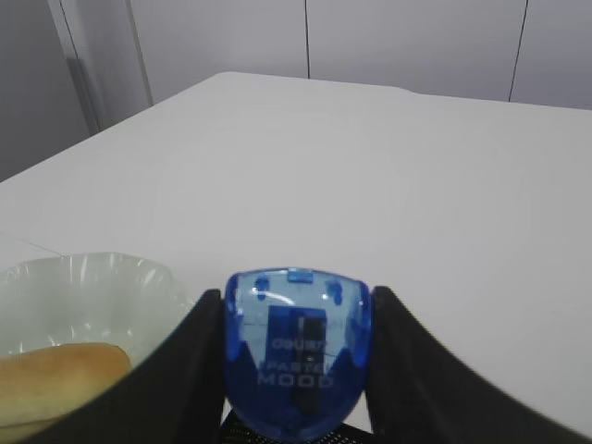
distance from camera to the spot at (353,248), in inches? 18.1 inches
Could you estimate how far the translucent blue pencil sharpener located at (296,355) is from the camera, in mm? 109 millimeters
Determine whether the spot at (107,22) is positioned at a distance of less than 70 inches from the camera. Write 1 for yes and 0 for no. 1
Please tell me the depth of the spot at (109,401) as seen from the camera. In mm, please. 70 millimeters
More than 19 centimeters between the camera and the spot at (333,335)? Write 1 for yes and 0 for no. 0
